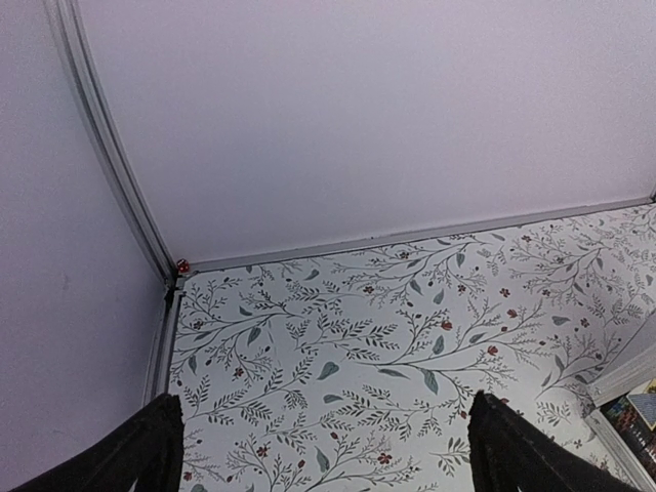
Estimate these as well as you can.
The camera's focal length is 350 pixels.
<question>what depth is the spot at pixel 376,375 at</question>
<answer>16.2 inches.</answer>
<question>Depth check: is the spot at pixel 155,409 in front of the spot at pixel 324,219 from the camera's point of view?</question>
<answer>Yes.</answer>
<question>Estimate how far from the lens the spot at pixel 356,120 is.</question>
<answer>18.6 inches.</answer>
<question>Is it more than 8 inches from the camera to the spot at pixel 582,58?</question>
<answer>Yes.</answer>
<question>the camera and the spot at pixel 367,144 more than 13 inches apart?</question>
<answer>Yes.</answer>
